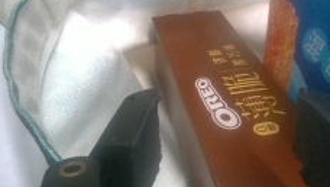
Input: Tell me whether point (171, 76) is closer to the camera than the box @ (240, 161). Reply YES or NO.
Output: NO
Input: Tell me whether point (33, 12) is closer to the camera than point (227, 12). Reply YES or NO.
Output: YES
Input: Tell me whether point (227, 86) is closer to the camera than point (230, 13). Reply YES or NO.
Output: YES
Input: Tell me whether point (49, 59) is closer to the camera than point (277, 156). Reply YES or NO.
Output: NO
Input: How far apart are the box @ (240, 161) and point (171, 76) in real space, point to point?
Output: 70 mm
